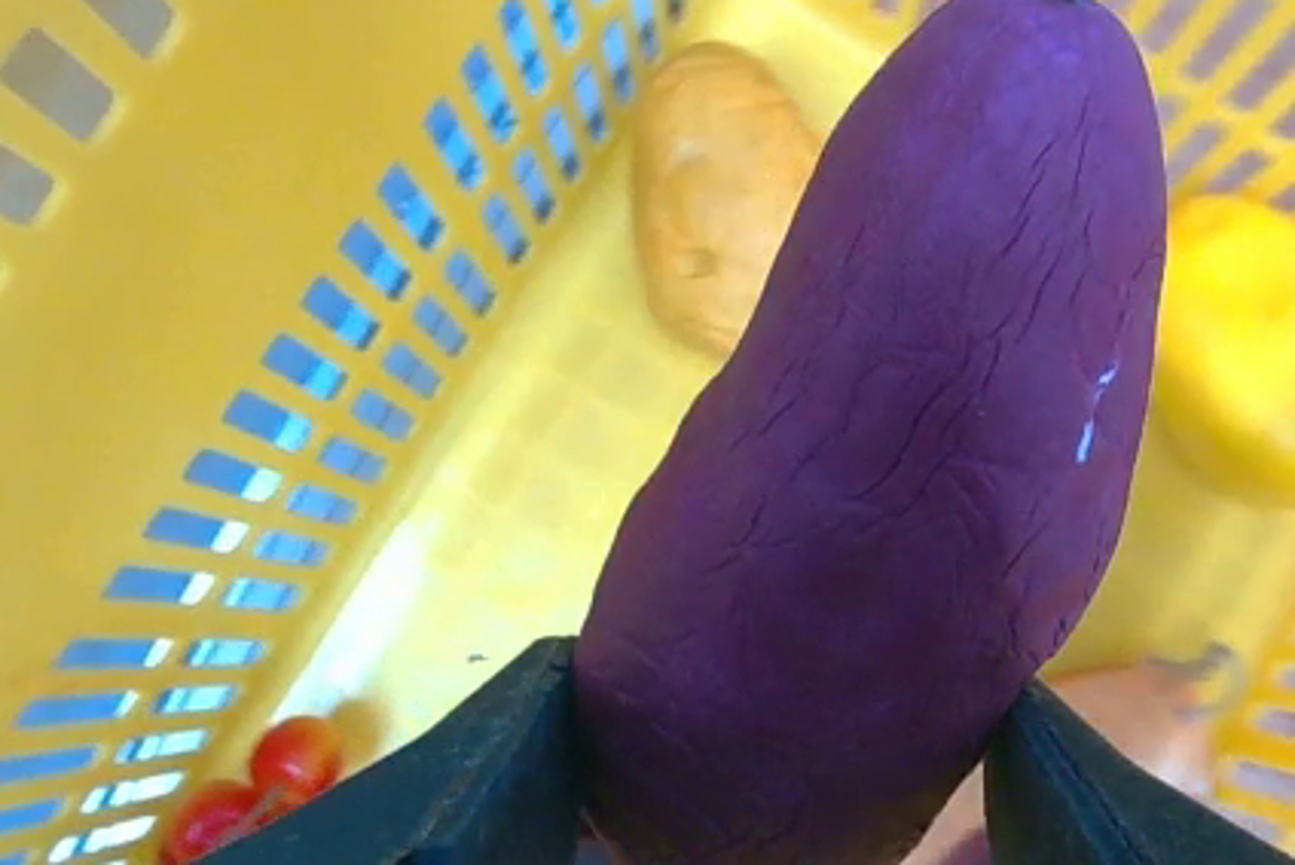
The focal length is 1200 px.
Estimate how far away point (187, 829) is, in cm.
31.0
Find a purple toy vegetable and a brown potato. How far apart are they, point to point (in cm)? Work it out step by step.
Purple toy vegetable: pixel (865, 463), depth ≈ 11.6 cm
Brown potato: pixel (719, 175), depth ≈ 31.0 cm
Offset across the image ≈ 9.0 cm
Depth offset = 31.0 − 11.6 = 19.4 cm
Distance = √(offset across the image² + depth offset²) = √(9.0² + 19.4²) = 21.4 cm
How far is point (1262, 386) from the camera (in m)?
0.312
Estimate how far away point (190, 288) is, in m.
0.221
